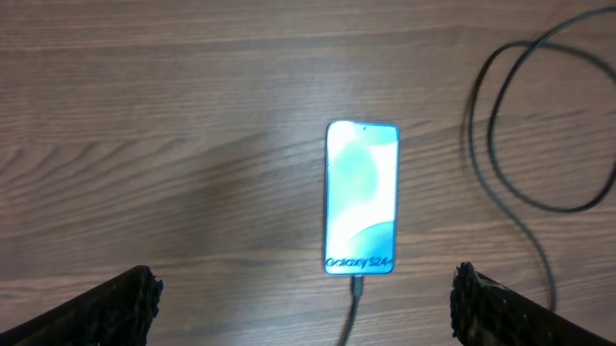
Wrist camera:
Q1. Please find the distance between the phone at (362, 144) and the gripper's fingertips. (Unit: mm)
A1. 242 millimeters

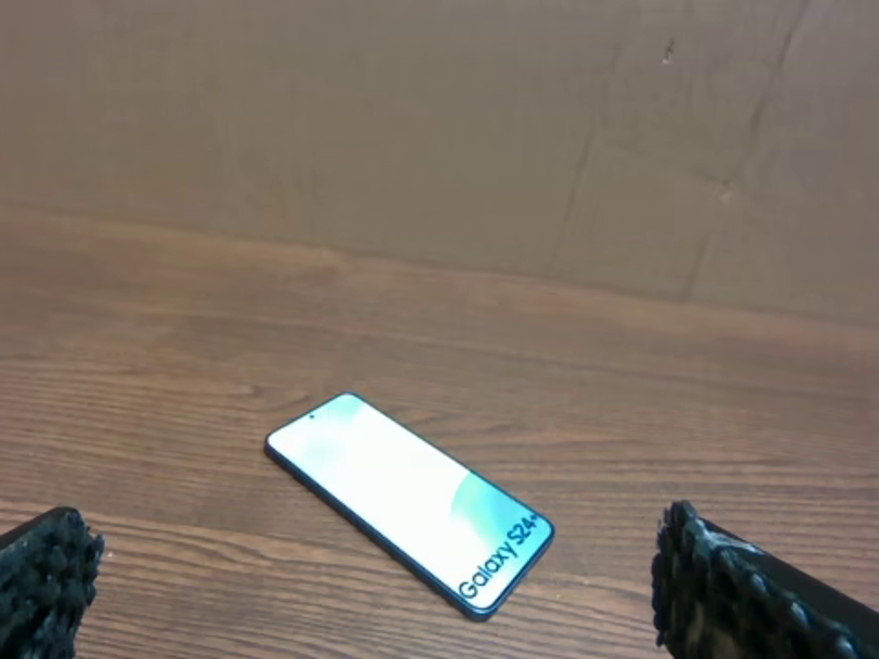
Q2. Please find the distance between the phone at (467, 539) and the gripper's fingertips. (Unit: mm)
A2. 224 millimeters

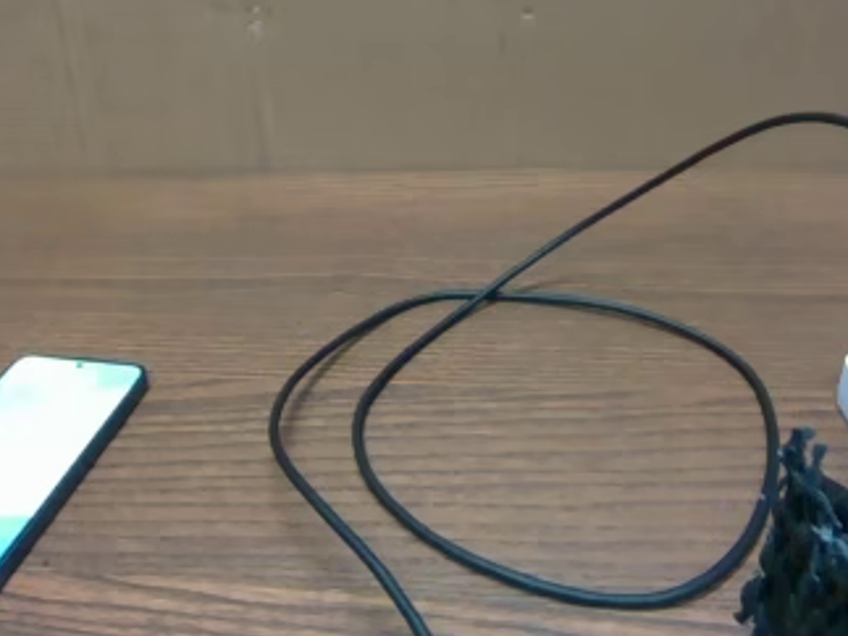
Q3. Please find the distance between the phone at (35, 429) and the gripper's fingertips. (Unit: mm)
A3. 335 millimeters

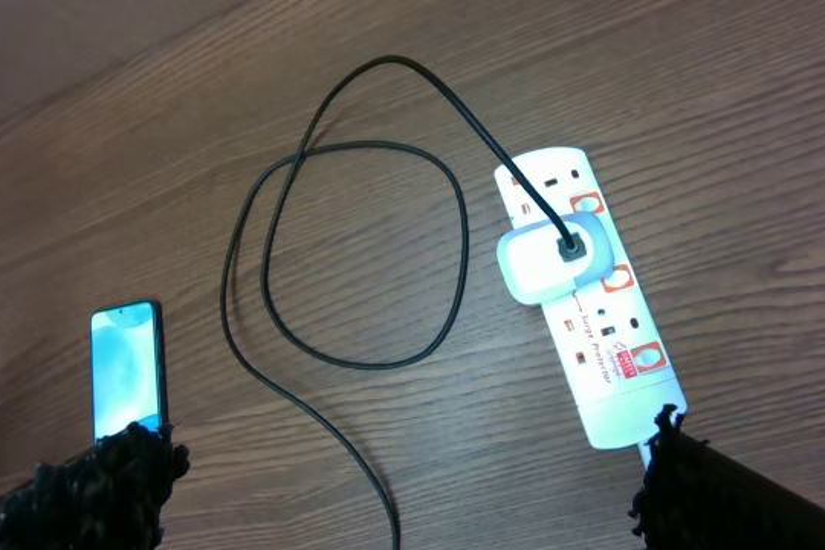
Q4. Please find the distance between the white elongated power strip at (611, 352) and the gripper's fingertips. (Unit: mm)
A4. 260 millimeters

